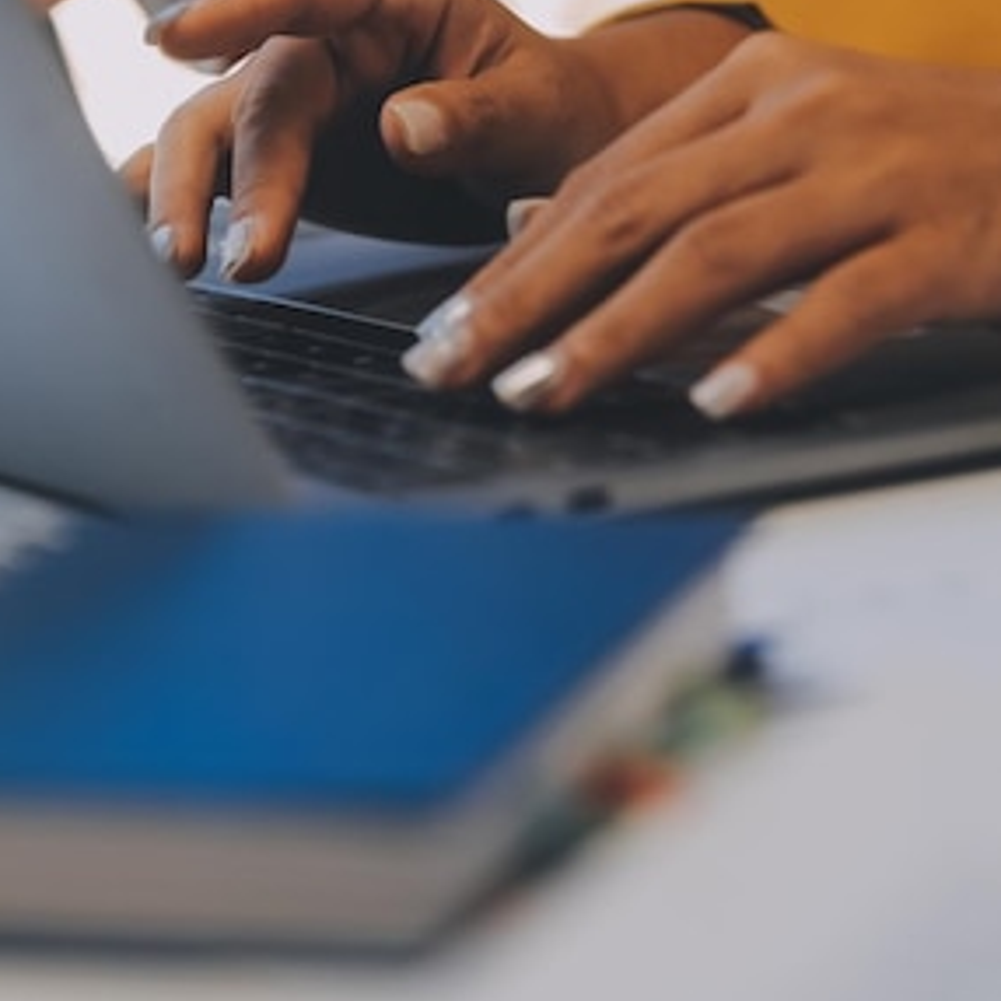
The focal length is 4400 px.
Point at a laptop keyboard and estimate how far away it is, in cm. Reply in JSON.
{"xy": [407, 421], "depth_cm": 97.6}
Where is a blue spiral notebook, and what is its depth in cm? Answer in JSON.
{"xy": [176, 736], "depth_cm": 73.3}
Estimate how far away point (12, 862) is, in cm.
73.0
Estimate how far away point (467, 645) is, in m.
0.765
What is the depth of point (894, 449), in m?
0.961
